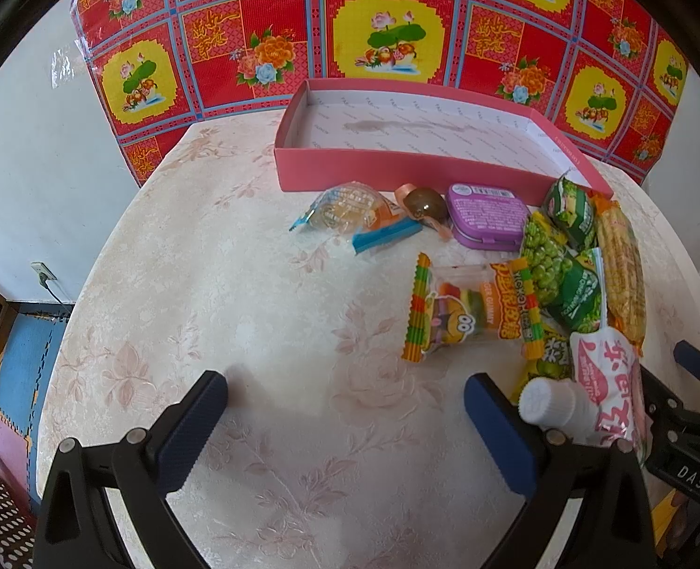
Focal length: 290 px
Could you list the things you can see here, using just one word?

Sweets

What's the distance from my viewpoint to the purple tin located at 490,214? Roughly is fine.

15 cm

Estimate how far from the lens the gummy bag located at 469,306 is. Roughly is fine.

11 cm

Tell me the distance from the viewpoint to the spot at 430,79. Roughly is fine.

25 cm

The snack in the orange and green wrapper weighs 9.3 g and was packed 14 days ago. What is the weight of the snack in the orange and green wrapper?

The snack weighs 9.3 g.

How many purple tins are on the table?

There is one purple tin on the table.

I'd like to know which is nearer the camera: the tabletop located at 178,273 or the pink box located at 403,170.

The tabletop

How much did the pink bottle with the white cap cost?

Can't tell from the photo.

